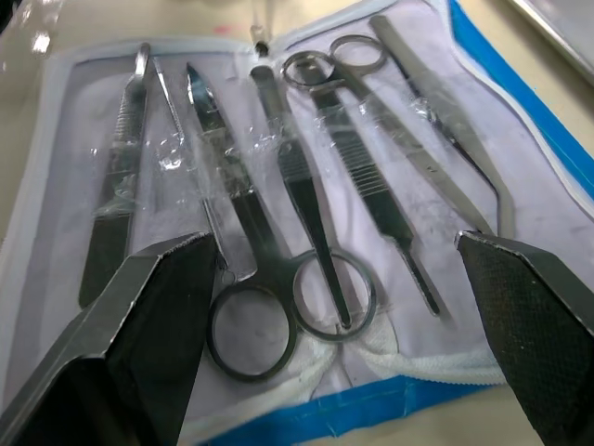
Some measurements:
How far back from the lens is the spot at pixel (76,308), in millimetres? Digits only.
96
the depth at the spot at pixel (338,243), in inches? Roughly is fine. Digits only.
4
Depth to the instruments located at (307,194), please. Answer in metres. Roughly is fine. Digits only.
0.11
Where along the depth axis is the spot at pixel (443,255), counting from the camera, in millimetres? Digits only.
98
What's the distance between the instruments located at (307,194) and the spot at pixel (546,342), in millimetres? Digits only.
70
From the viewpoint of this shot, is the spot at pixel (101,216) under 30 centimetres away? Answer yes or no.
yes
